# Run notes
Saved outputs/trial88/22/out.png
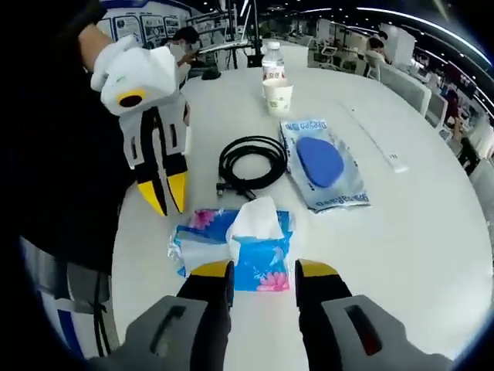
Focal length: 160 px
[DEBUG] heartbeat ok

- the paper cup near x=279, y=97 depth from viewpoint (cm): 32.4
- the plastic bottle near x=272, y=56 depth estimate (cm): 31.3
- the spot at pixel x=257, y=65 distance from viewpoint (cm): 91.3
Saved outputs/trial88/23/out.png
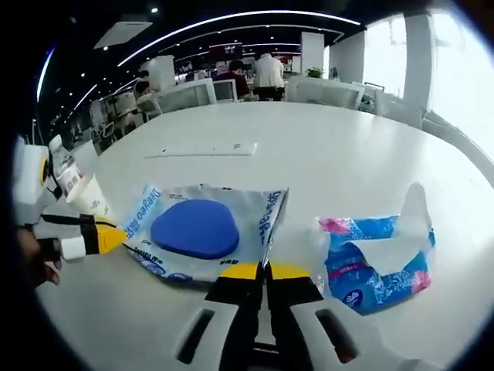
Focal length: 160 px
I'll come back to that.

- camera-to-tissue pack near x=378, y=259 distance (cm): 7.9
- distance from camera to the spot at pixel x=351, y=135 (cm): 40.7
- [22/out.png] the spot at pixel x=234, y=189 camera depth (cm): 24.4
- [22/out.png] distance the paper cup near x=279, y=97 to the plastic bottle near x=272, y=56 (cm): 12.7
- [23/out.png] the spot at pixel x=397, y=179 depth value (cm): 24.3
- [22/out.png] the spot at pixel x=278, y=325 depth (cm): 14.6
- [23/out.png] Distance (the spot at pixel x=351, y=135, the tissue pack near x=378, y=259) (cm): 42.7
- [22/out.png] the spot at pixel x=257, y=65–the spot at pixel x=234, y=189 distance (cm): 109.5
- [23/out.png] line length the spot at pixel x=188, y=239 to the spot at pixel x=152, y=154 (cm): 32.9
